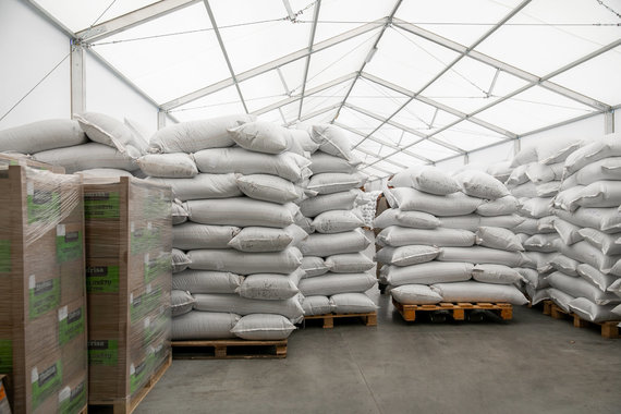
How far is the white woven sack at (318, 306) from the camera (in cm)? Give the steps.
Edges: (302, 306), (331, 306)
True span: about 31.9 cm
Span in the image = 331 - 302 = 29 px
Focal length: about 340 px
Distance from the camera = focal length * true span / span in the image = 340 * 31.9 / 29 = 374.0 cm
